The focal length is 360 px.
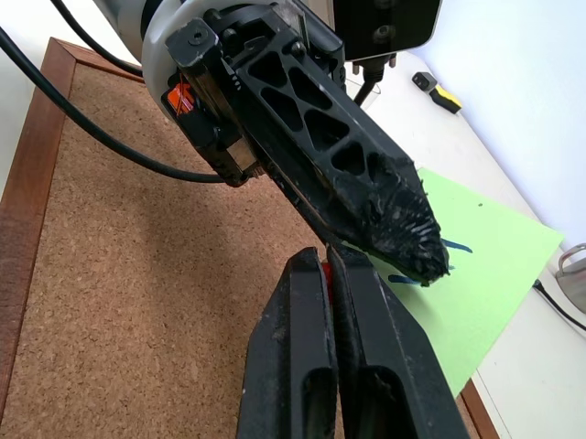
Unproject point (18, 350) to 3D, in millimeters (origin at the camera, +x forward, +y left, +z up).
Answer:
(136, 102, -50)

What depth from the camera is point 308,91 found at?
3.95 inches

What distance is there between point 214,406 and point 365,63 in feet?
0.534

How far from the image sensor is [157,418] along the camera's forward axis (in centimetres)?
14.6

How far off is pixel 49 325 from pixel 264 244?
0.403ft

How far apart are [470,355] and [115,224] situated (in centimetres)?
16.9

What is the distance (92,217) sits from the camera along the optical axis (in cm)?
18.3

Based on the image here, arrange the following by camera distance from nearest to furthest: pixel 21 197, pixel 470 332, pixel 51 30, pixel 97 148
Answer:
pixel 470 332
pixel 21 197
pixel 97 148
pixel 51 30

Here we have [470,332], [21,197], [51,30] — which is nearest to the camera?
[470,332]

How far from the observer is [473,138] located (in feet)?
2.368

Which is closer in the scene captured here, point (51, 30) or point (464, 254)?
point (464, 254)

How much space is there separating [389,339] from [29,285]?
0.501 ft

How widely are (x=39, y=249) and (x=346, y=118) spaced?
14.9 cm

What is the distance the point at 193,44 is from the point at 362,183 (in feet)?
0.194

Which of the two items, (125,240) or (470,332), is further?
(125,240)

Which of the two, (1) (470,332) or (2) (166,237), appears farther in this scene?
(2) (166,237)

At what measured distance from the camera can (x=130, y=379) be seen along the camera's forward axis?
0.149 metres

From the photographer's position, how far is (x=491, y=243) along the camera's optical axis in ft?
0.358

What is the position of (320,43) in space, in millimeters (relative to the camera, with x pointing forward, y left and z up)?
(112, -10, 55)

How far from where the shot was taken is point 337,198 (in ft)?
0.299

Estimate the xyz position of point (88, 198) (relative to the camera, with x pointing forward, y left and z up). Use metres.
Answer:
(0.188, 0.105, 0.012)

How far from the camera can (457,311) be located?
0.319ft

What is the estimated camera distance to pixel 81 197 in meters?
0.186
